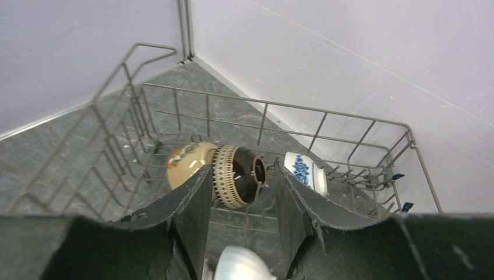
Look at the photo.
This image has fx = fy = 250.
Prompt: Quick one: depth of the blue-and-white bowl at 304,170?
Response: 40.2cm

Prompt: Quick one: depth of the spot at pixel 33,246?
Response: 3.2cm

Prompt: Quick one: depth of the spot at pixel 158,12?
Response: 70.4cm

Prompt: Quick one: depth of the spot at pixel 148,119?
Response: 62.0cm

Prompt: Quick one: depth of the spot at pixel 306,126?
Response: 63.1cm

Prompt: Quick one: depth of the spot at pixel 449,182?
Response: 44.1cm

